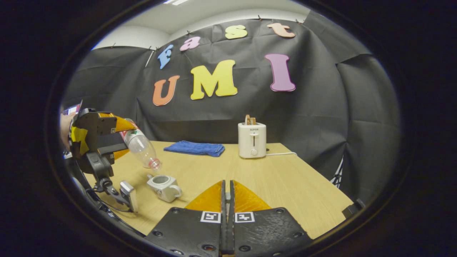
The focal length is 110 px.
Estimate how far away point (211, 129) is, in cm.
77.2
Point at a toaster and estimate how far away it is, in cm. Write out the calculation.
Pixel: (252, 139)
Edges: (237, 136), (266, 136)
Size in the image = 266 − 237 = 29 px
Actual size ≈ 12.6 cm
Distance = focal length × actual size ÷ size in the image = 110 × 12.6 ÷ 29 = 47.8 cm
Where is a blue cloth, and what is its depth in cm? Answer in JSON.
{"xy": [195, 147], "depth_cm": 62.6}
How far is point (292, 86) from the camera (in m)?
0.55
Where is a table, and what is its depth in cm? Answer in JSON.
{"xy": [285, 178], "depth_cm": 29.4}
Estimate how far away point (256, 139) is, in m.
0.48
